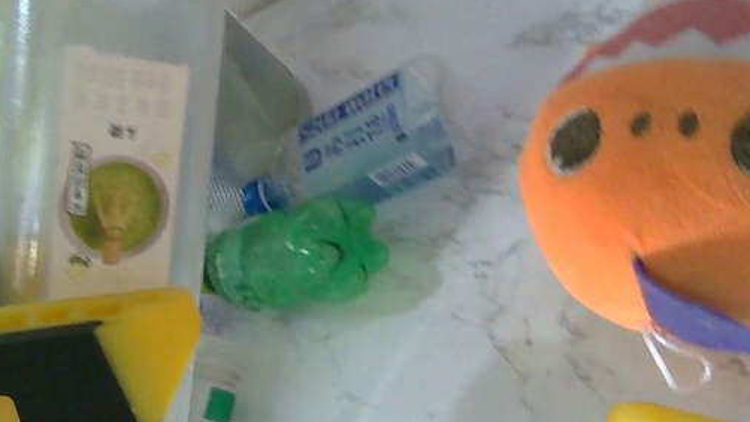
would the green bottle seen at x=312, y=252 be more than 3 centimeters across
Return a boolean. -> True
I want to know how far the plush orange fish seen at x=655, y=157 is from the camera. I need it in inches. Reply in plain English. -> The camera sees the plush orange fish seen at x=655, y=157 at a depth of 6.9 inches.
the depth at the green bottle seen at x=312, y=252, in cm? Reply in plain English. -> Seen from the camera, the green bottle seen at x=312, y=252 lies at a depth of 31.6 centimeters.
